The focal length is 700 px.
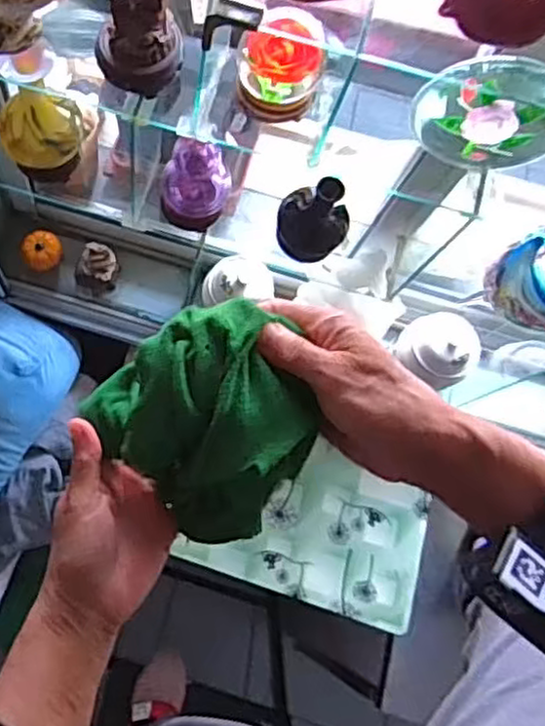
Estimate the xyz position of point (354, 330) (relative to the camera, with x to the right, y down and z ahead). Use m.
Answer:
(0.041, -0.019, 0.387)

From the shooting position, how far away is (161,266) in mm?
1108

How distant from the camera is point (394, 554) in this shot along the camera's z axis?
45.27 inches

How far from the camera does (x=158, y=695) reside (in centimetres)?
122.6

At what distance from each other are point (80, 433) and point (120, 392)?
3.7cm

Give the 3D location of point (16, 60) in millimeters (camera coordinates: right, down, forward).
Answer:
(-247, -293, 620)

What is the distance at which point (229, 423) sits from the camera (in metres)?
0.38

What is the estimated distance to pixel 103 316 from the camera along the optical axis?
44.44 inches

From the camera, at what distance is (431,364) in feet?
3.38

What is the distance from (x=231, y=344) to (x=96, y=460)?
11.6cm

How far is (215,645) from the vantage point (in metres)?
1.62

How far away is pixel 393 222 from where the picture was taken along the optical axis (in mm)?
855

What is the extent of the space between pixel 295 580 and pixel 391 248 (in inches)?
21.26

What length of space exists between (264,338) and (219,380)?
0.04 m

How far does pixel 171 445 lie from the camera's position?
397 mm

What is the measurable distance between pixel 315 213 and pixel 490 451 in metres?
0.43

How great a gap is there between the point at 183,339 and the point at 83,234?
740 mm

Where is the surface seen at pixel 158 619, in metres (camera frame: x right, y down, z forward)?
(-0.268, 0.571, 1.624)
